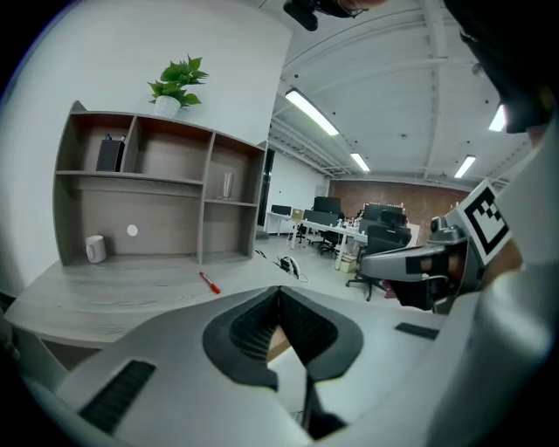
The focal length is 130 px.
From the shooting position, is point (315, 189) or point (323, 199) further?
point (315, 189)

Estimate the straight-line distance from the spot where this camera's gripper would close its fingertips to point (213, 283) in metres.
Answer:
0.394

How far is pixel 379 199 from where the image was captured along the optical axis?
13.033 feet

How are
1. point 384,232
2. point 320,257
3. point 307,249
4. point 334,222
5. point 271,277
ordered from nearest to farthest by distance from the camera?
point 271,277 → point 384,232 → point 334,222 → point 320,257 → point 307,249

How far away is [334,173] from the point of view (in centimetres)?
484.0

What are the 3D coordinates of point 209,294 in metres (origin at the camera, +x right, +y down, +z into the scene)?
(-0.208, 0.214, 0.334)

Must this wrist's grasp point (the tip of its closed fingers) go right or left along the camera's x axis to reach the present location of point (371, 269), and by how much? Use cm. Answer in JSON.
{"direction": "right", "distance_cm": 9.4}

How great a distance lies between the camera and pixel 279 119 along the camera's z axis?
2335 mm

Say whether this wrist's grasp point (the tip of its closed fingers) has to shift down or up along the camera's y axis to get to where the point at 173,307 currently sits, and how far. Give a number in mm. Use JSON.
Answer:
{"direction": "down", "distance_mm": 162}

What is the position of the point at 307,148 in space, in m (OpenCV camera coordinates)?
(0.832, -2.167, 3.522)

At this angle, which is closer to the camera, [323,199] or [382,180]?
[323,199]

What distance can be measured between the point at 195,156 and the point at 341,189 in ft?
18.058

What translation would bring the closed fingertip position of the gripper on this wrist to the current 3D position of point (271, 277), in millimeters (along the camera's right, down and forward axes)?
(-41, 166, 393)

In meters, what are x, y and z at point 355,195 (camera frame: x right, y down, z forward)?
(2.936, -1.057, 4.594)

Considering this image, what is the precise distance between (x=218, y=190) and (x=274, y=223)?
11.640 feet

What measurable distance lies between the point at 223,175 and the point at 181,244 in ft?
1.243

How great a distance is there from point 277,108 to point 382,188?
4.240 m

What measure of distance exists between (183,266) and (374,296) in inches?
84.67

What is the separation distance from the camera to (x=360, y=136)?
2.361 meters

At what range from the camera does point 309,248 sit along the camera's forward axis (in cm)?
344.7

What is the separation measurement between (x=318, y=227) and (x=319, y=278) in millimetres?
1012

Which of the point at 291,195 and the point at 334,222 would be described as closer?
the point at 334,222

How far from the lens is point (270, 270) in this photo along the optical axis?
1.842 feet

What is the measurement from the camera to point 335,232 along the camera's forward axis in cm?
291.1

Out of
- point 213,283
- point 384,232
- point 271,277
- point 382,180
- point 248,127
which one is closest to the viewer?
point 213,283

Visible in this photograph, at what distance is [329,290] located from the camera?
161.7 cm

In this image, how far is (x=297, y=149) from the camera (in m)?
3.726
